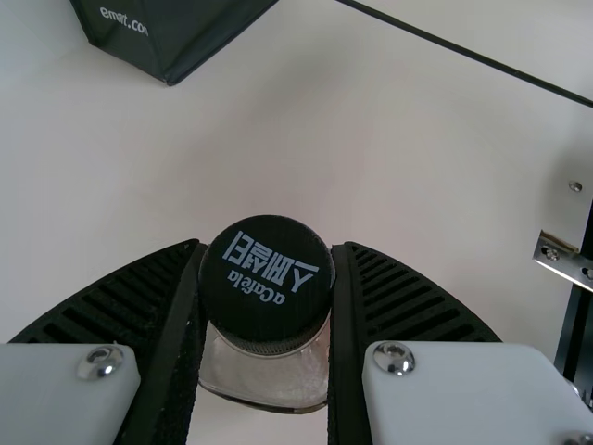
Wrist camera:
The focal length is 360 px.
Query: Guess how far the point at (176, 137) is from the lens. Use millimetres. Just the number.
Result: 381
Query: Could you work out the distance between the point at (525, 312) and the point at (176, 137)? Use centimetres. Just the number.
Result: 37.6
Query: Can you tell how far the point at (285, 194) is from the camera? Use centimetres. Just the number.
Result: 35.8
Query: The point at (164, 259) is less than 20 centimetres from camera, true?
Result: yes
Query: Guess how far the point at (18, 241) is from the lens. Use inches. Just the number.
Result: 12.3
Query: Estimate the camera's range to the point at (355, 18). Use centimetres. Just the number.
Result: 51.2
